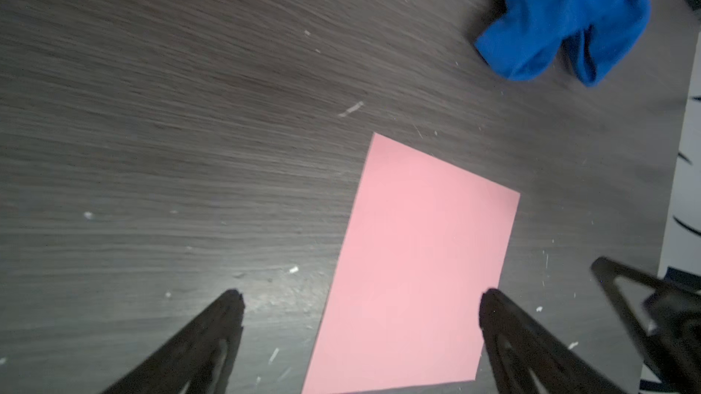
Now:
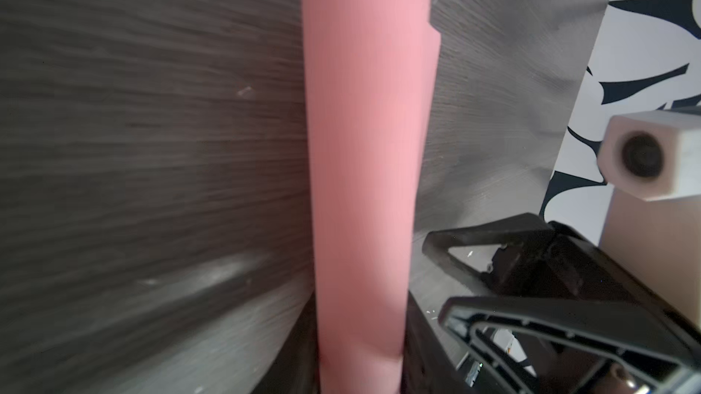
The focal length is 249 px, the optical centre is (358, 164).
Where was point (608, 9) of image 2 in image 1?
[688, 103]
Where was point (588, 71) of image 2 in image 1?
[681, 157]
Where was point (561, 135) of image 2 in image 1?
[663, 224]
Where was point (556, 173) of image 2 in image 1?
[669, 270]
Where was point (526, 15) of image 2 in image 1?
[560, 123]
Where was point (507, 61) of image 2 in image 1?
[548, 152]
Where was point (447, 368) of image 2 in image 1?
on the gripper
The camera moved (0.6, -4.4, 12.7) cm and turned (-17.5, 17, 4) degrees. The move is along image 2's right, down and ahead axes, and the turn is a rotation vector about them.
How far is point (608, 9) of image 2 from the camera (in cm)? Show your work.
Match in image 1: (688, 103)
Lens distortion: small, but non-square pixels can throw off triangulation
Estimated depth ~ 48.7 cm
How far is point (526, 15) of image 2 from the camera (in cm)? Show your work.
Match in image 1: (560, 123)
Lens distortion: small, but non-square pixels can throw off triangulation
Estimated depth ~ 20.3 cm
